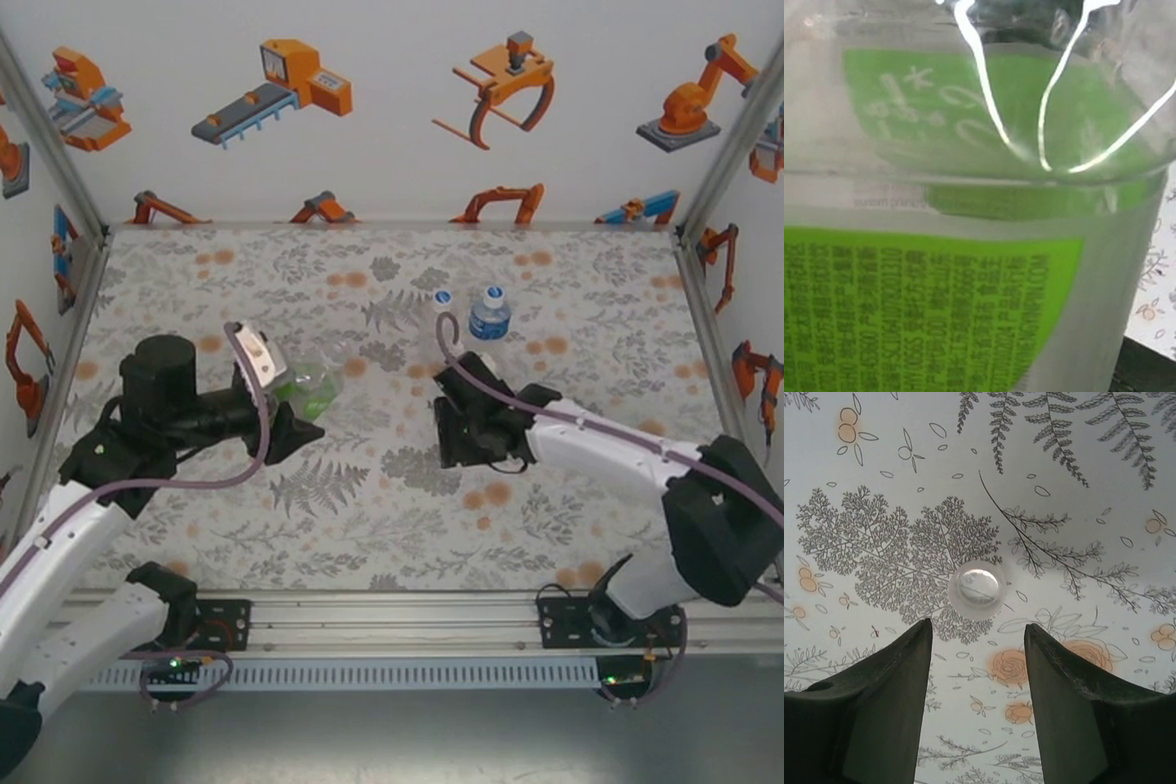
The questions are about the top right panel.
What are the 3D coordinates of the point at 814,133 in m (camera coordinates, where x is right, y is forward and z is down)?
(-0.017, 0.056, -0.006)

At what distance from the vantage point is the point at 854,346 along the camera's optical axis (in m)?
0.062

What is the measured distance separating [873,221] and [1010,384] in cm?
2.6

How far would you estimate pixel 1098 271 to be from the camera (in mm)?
64

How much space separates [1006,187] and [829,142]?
19mm

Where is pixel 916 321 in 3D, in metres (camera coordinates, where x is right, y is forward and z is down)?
(-0.007, 0.061, 0.014)

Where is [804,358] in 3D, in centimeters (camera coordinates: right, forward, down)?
(-2.0, 6.2, 1.9)

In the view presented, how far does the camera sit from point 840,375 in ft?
0.208

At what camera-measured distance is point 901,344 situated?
62 millimetres

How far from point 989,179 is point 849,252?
0.016 meters

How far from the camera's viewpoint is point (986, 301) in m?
0.061

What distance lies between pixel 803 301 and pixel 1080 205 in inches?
1.24

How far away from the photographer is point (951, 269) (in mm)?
59

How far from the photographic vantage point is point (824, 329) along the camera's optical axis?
0.200 feet

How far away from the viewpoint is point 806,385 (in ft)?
0.210

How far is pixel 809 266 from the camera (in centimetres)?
5.8
